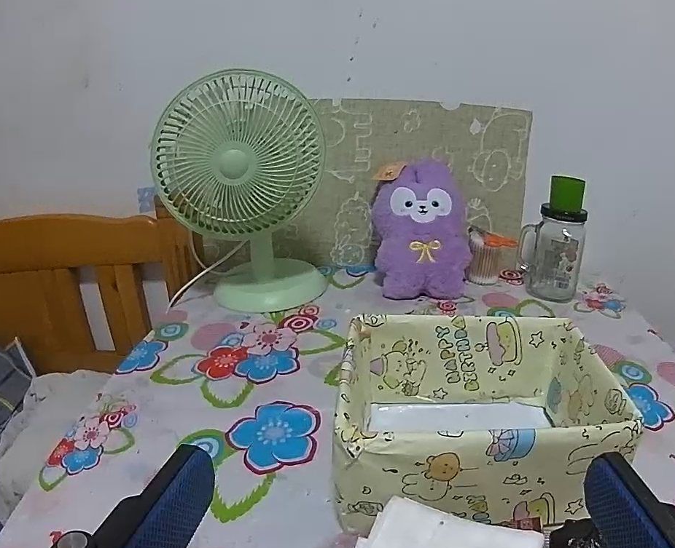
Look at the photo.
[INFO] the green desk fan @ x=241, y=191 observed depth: 51.9 cm.
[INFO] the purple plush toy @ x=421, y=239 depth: 62.6 cm.
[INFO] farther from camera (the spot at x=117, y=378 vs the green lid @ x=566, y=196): The green lid @ x=566, y=196.
